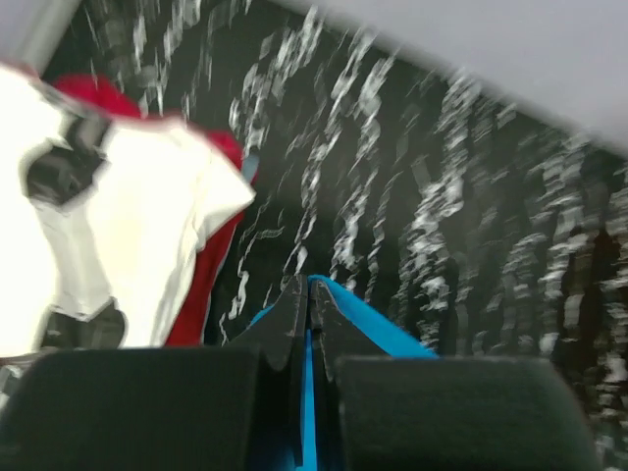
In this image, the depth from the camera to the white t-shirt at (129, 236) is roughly 0.312 m.
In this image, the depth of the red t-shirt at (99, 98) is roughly 0.423 m.
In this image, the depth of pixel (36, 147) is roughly 0.309 m.
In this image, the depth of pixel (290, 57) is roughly 0.506 m.
